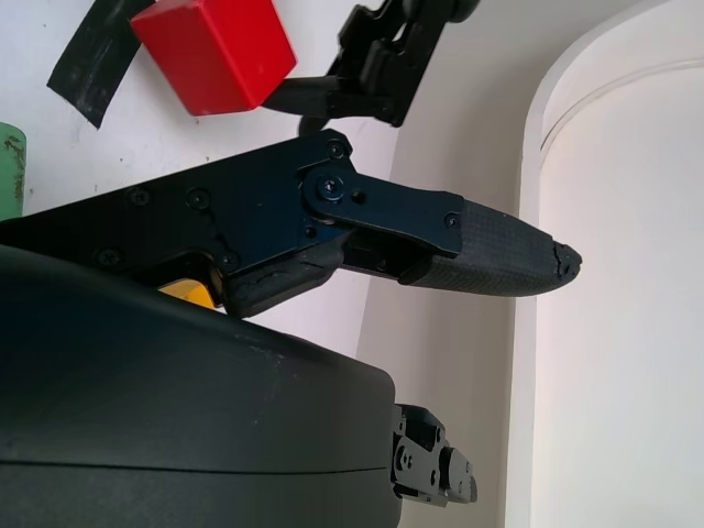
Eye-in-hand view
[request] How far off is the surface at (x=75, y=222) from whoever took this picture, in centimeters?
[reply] Maybe 7.1cm.
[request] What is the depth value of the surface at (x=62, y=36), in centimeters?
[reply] The surface at (x=62, y=36) sits about 18.8cm away.
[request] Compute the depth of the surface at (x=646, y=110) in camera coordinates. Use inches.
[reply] Estimated at 28.6in.
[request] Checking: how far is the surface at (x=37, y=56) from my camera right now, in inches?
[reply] Maybe 7.1in.
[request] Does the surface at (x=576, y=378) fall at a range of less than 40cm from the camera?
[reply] No.
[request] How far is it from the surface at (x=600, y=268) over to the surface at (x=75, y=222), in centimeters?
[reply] Somewhere around 71.1cm.
